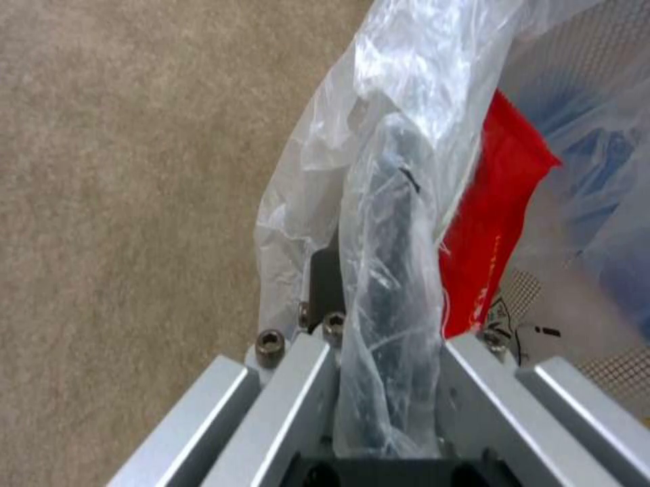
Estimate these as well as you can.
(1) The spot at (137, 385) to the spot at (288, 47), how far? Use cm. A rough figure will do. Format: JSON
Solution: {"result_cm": 39}
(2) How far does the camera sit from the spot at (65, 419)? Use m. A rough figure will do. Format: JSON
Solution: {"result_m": 0.29}
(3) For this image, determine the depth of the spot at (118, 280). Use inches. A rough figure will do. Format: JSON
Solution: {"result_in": 13}
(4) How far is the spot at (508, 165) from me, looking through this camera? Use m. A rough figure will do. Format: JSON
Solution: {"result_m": 0.16}
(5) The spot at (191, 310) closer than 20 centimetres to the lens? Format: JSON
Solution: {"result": false}
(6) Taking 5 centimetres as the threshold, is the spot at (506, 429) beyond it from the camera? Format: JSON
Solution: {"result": true}
